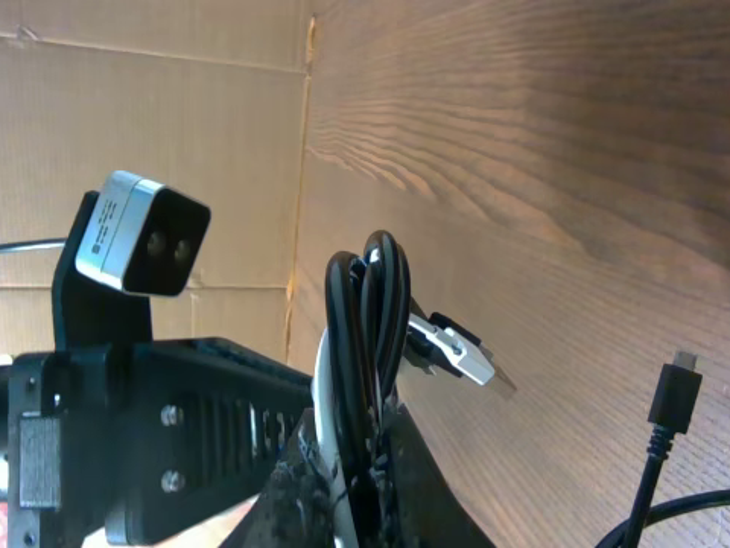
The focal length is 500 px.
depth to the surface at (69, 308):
0.178 meters.
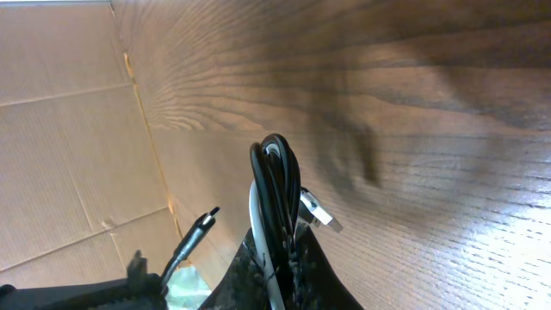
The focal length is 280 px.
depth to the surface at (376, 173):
0.155 meters.
